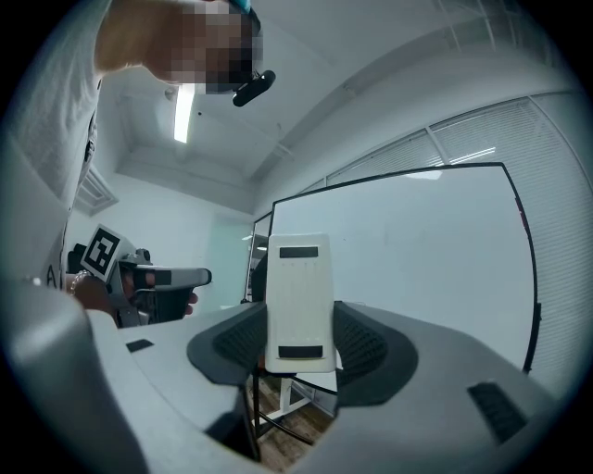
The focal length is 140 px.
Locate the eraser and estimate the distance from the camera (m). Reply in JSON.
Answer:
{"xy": [299, 301], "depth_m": 0.095}

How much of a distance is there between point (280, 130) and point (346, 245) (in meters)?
2.21

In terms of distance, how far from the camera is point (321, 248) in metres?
0.10

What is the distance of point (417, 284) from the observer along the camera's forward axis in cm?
35.6

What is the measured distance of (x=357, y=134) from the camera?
1.22m

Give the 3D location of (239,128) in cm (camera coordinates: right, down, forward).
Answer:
(-96.8, -176.8, 182.5)

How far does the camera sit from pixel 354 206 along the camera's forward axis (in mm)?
544

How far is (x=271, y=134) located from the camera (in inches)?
75.92

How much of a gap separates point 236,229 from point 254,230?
0.37m

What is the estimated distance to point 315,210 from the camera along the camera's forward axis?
2.109 feet

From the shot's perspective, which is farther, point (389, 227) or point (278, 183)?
point (278, 183)

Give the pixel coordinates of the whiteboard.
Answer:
[435, 249]

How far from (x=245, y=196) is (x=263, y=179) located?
0.58 m

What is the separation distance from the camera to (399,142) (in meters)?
0.88

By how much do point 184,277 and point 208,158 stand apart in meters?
3.22

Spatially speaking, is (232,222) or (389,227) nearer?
(389,227)

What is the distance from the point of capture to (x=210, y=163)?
2.41 meters

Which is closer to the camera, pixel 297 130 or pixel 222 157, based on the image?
pixel 297 130

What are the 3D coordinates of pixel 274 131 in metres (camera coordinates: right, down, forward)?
(-0.388, -1.659, 1.879)
